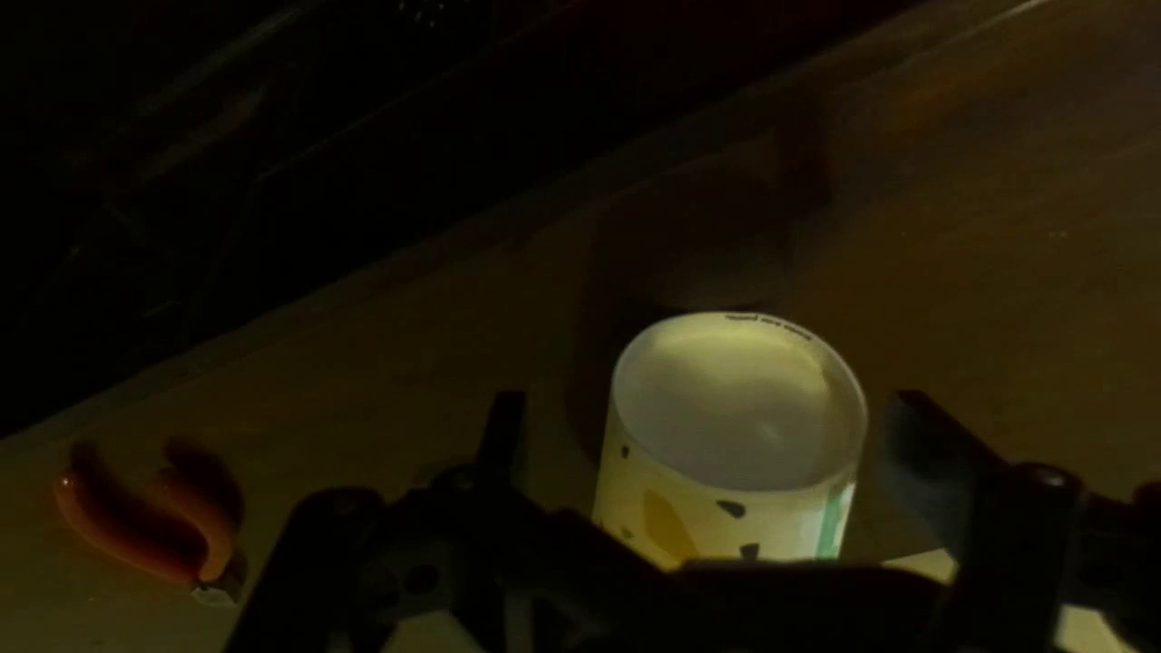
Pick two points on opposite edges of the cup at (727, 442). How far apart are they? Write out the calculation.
Actual span ≈ 5.8 cm
Edge pixels: (605, 424), (859, 462)
Span in the image = √((859 − 605)² + (462 − 424)²) = 257 px
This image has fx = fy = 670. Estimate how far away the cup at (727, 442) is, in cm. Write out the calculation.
Distance from the camera = focal length × actual span / span in the image = 670 × 5.8 / 257 = 15.1 cm
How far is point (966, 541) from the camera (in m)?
0.093
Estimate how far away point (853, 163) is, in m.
0.143
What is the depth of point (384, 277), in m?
0.163
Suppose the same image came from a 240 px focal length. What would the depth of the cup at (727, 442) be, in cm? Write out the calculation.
Distance from the camera = focal length × actual span / span in the image = 240 × 5.8 / 257 = 5.4 cm
